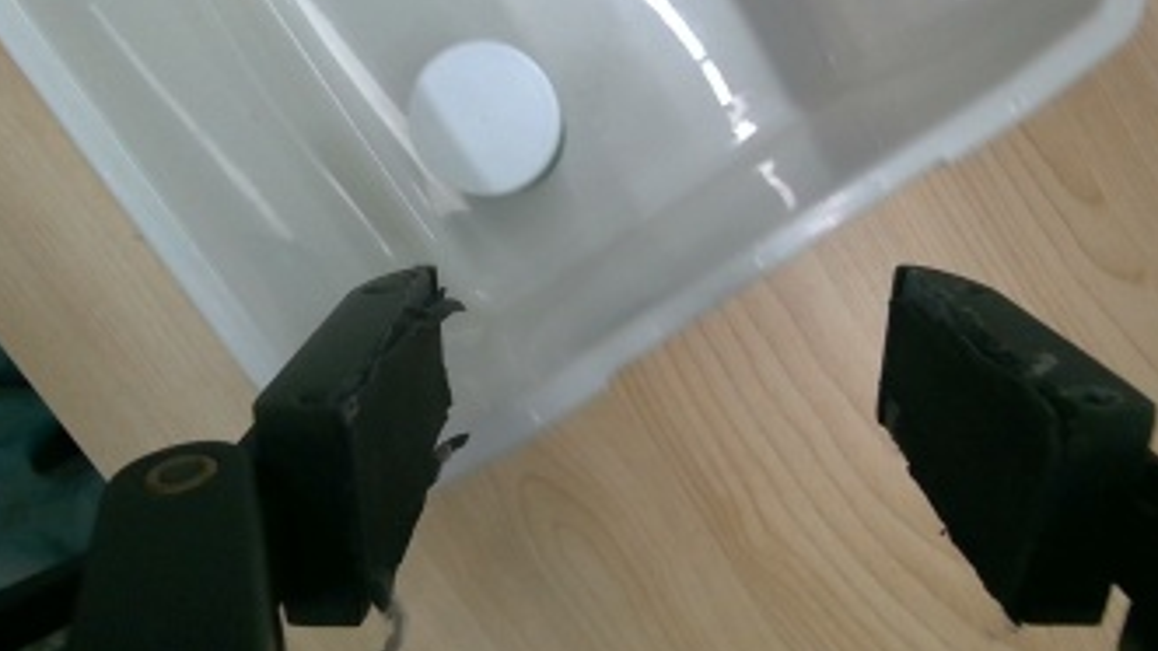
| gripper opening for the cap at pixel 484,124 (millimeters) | 40 |
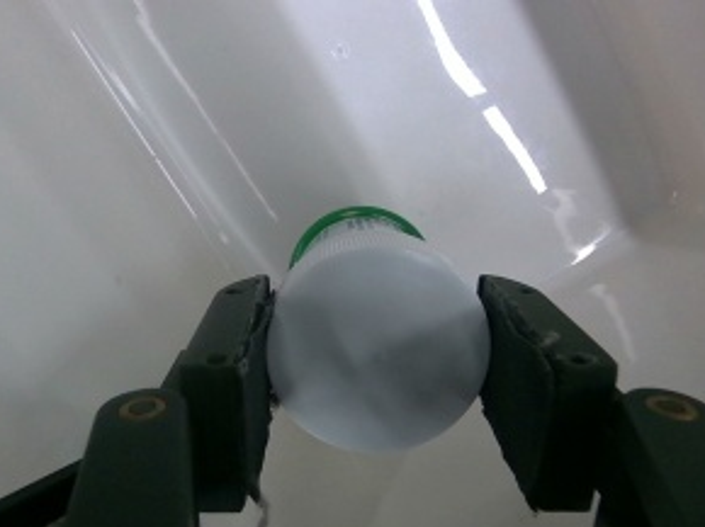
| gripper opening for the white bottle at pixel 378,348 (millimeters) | 38 |
